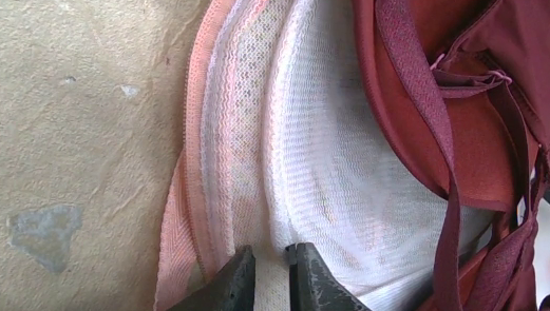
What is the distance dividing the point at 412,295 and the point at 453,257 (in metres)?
0.039

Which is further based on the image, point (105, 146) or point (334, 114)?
point (334, 114)

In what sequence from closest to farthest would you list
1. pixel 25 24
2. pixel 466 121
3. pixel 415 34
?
pixel 25 24 → pixel 415 34 → pixel 466 121

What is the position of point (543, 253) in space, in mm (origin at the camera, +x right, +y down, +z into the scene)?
(188, 69, 303)

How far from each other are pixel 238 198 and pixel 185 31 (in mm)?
50

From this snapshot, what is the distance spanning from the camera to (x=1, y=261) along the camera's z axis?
0.108m

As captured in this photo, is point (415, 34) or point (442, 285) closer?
point (415, 34)

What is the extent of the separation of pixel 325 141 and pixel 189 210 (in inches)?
2.02

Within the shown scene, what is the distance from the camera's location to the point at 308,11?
13.4 cm

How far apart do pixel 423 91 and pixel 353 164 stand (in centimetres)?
3.9

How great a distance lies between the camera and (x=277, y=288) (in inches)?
5.69

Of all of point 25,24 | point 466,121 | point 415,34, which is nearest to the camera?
point 25,24

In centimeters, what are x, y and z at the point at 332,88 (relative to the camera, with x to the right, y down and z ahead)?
(1.9, -2.2, 15.1)

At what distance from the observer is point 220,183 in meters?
0.130

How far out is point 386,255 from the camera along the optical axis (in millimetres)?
176

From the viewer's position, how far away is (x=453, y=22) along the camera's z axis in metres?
0.150

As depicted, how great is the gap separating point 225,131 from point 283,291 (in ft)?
0.184

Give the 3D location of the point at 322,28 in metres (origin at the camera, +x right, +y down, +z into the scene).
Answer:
(0.015, -0.039, 0.141)

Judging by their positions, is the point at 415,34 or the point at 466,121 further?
the point at 466,121

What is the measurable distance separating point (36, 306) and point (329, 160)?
96 millimetres

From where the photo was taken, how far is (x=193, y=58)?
0.126m

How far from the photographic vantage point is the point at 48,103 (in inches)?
4.40

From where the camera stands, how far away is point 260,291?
0.142m
